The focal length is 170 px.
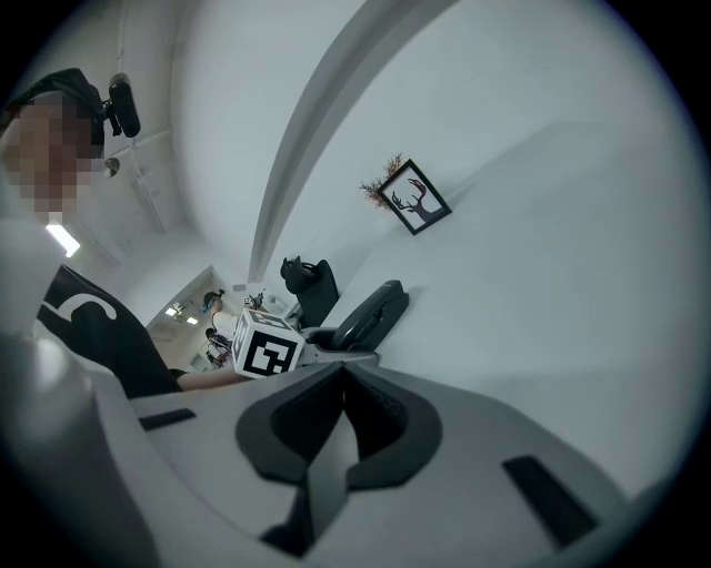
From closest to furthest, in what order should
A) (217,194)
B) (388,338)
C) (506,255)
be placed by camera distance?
(506,255) < (388,338) < (217,194)

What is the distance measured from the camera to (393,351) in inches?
9.03

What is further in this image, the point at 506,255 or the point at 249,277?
the point at 249,277

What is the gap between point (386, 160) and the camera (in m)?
0.621

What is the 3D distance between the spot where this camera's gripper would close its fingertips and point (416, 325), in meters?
0.161

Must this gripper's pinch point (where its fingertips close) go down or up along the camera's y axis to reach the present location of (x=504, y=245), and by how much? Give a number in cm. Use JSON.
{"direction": "up", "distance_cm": 10.7}

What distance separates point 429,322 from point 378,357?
9.1cm

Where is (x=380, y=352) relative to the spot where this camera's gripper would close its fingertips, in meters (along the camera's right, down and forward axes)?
(0.048, 0.054, 0.142)

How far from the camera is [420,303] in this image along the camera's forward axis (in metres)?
0.264

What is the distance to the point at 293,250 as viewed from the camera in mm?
1349

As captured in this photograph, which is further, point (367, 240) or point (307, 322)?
point (307, 322)

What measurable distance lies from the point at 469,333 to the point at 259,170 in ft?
3.730

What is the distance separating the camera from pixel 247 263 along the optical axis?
67.14 inches

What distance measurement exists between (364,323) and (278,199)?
1117 millimetres

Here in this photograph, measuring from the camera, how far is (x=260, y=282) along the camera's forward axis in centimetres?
224.7

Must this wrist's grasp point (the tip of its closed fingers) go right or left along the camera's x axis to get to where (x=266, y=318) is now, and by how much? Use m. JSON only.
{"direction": "left", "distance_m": 0.100}

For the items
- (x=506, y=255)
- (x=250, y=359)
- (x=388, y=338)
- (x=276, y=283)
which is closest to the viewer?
(x=250, y=359)

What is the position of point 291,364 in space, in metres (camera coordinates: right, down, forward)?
(-0.071, 0.093, 0.175)

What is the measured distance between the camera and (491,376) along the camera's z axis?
0.108 m

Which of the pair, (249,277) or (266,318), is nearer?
(266,318)

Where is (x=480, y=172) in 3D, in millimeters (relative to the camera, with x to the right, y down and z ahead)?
(445, -391, 447)

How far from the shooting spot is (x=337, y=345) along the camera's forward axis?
0.256m

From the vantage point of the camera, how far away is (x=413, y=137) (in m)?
0.510

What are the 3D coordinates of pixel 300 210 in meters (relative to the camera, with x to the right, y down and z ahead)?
(-0.350, -0.479, 1.024)

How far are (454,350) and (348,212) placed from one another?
2.866 feet

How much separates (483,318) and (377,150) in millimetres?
756

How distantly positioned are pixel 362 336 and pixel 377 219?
2.370 ft
